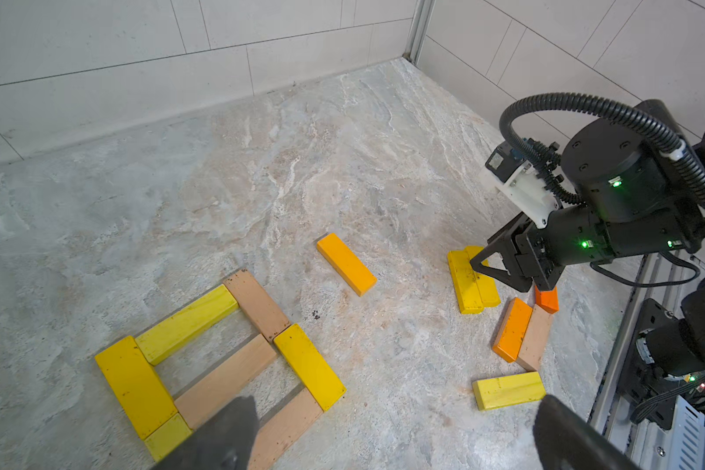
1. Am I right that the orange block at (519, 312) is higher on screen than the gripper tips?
yes
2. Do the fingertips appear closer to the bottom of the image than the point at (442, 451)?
no
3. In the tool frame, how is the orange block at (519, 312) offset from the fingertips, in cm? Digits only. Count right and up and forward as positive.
(17.4, -18.5, 26.0)
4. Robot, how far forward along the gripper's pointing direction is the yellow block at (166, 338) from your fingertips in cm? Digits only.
15.5
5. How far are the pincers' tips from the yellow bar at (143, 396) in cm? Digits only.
29.1
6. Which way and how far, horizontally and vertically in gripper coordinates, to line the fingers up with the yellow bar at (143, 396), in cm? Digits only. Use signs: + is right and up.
(-22.5, -14.8)
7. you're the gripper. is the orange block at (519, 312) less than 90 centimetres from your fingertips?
yes
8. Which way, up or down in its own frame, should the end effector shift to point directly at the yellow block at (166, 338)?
down
